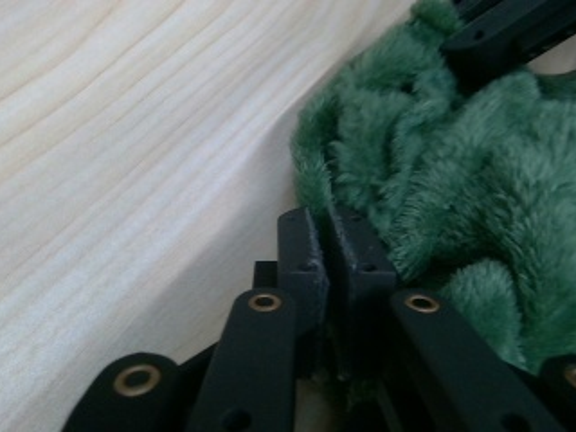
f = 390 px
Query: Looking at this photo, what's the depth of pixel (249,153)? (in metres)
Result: 0.141 metres
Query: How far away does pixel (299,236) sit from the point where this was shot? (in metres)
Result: 0.089 metres
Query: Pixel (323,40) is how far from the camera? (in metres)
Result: 0.167 metres
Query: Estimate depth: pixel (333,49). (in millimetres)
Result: 166 millimetres
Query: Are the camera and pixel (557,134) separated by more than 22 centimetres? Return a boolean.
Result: False
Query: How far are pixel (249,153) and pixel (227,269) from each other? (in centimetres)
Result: 4.3 centimetres
